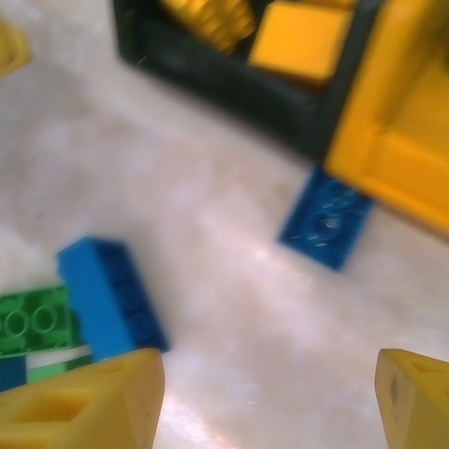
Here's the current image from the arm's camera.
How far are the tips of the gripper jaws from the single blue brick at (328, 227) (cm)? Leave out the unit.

8.1

